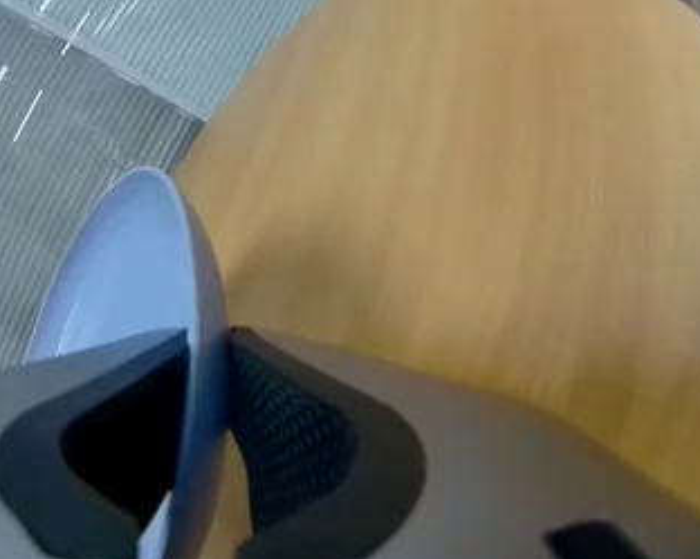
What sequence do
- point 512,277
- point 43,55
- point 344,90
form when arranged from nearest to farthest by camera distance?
point 512,277
point 344,90
point 43,55

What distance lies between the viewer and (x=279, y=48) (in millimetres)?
505

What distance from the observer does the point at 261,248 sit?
12.56 inches

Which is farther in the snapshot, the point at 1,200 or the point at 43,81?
the point at 1,200

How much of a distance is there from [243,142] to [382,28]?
0.267 m

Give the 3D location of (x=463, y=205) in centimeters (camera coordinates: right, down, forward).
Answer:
(6.4, -3.8, 19.2)

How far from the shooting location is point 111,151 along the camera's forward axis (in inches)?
26.04

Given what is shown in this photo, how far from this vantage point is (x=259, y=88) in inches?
19.57

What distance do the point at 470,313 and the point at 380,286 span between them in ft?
0.190

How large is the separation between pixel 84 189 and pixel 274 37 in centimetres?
71.4

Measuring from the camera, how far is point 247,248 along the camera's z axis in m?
0.334

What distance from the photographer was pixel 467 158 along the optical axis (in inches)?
7.78

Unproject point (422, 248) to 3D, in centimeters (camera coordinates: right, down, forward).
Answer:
(4.2, -1.7, 20.3)

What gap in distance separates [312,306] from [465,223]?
0.115 metres

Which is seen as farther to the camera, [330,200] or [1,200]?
[1,200]

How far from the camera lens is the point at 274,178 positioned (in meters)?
0.348

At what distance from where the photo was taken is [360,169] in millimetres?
260
